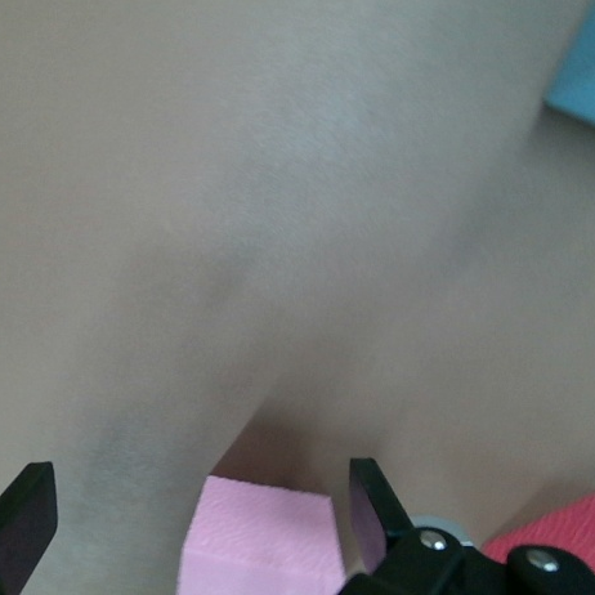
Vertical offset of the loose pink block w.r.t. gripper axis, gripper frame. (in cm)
It's 4.6 cm down.
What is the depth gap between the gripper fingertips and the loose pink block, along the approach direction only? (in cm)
3.2 cm along the approach axis.
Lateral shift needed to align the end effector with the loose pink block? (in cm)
1.8 cm right, more or less.
